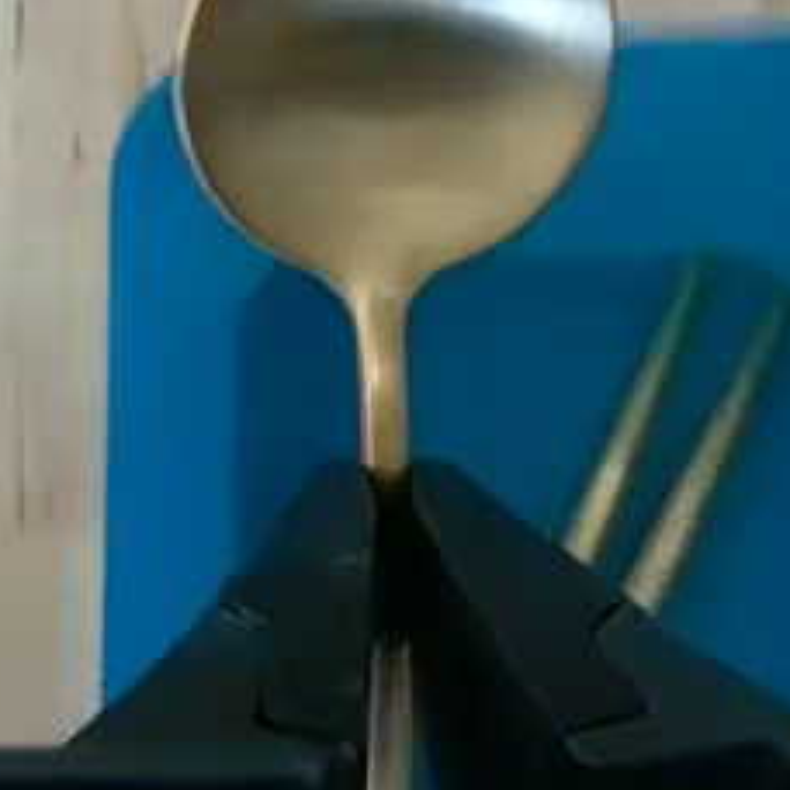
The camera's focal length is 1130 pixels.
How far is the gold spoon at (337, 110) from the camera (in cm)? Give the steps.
Real size ~ 3.6 cm
Opposite edges: (184, 25), (529, 218)
Size in pixels = sqrt((529 - 184)**2 + (218 - 25)**2) = 395 px
Distance = focal length * real size / size in pixels = 1130 * 3.6 / 395 = 10.3 cm
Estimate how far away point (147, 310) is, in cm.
15.0
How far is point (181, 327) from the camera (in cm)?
16.3
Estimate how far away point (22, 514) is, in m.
0.206
